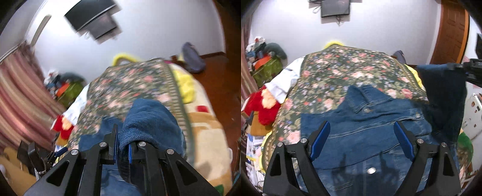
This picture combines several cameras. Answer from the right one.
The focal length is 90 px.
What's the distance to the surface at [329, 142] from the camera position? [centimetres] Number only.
25.9
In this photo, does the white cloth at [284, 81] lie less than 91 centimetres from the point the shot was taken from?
Yes
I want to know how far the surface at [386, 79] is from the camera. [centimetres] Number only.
39.5
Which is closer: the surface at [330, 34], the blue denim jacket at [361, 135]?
blue denim jacket at [361, 135]
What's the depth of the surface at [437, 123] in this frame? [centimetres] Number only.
22.8
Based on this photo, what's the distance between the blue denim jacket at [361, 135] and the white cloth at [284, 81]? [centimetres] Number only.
55.1
